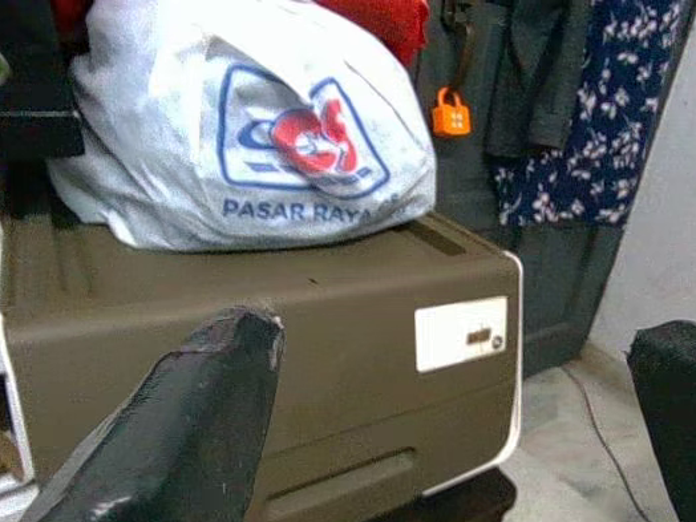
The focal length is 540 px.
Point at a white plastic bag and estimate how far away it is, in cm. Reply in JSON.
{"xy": [243, 125], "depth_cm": 41.9}
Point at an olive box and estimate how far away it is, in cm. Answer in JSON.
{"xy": [342, 359], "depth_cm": 39.5}
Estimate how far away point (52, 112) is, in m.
0.366
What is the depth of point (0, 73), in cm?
34.2
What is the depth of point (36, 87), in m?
0.355
